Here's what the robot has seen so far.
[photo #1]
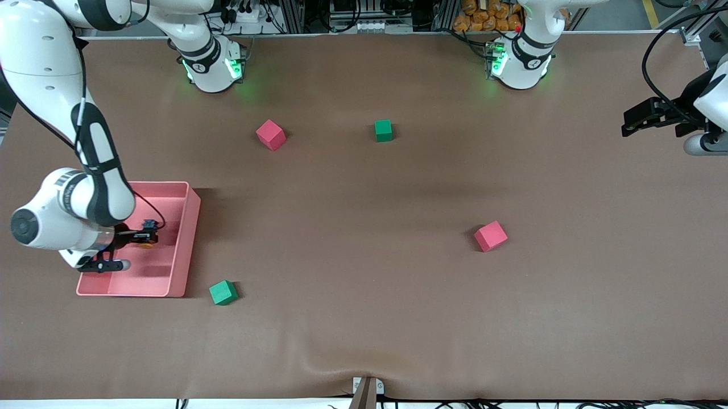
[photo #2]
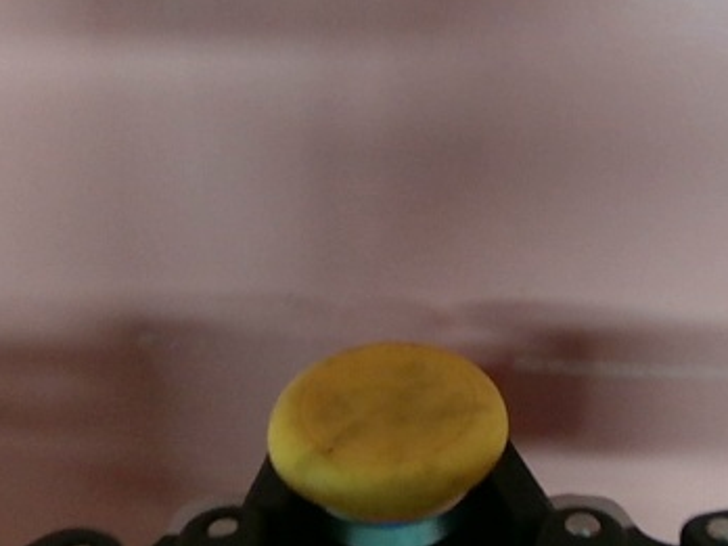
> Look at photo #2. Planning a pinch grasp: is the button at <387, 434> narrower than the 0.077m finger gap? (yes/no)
Yes.
